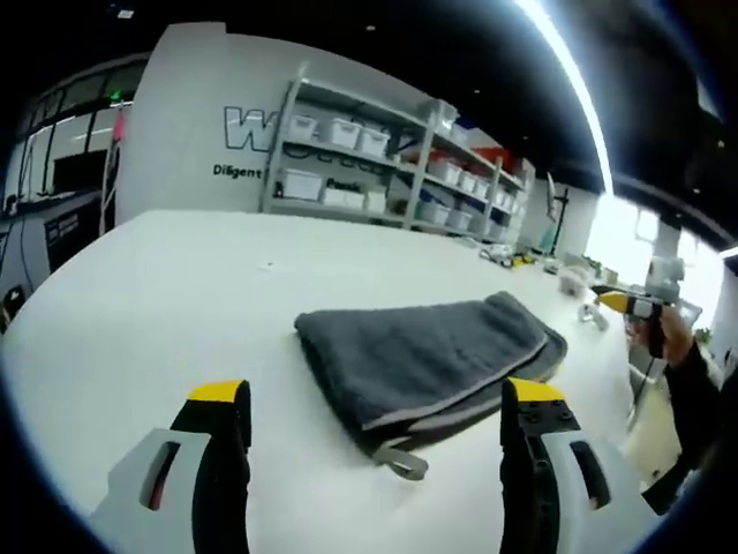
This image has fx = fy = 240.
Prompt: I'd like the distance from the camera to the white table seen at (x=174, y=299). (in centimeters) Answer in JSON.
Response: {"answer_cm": 23.7}

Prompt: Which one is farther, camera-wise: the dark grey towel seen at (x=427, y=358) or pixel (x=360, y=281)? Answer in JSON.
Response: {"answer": "pixel (x=360, y=281)"}

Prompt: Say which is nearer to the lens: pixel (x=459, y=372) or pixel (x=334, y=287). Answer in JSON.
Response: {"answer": "pixel (x=459, y=372)"}

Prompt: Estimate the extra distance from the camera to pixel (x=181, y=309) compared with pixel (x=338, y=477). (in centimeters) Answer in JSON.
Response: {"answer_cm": 11.1}

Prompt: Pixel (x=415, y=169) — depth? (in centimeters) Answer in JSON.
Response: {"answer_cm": 245.1}

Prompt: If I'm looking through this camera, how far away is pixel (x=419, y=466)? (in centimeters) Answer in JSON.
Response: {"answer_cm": 10.7}

